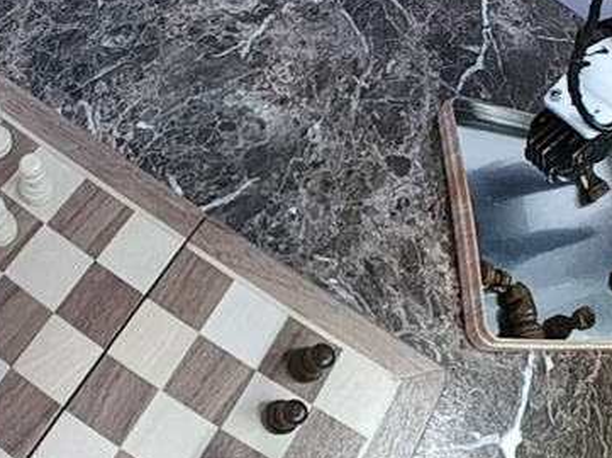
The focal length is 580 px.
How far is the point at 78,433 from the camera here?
217 mm

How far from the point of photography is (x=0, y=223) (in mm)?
229

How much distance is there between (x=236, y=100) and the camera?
33.9 cm

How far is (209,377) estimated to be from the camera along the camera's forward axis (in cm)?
24.4

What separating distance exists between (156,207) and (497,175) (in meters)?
0.228

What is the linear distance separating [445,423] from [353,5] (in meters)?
0.291

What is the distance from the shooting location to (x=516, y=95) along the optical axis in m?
0.420

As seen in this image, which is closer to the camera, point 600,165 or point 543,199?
point 543,199

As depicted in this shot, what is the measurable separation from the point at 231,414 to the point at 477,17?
14.57 inches

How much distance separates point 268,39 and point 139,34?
84mm

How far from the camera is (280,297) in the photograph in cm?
26.9

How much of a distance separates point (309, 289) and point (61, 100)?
0.572 feet

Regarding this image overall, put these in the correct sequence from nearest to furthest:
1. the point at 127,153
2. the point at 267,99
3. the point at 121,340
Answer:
1. the point at 121,340
2. the point at 127,153
3. the point at 267,99

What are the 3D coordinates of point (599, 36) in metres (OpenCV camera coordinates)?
(0.184, -0.116, 0.316)

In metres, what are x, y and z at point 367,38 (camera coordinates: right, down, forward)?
(0.044, -0.134, 0.395)

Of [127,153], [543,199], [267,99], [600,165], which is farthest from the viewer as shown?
[600,165]

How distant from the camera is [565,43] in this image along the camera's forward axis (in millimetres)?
475

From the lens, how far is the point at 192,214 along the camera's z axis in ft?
0.893

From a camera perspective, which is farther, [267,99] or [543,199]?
[543,199]

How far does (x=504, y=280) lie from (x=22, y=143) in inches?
10.75

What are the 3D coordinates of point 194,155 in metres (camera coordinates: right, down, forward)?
(-0.062, -0.041, 0.316)

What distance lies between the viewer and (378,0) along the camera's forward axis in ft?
1.370

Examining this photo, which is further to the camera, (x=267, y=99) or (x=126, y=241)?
(x=267, y=99)
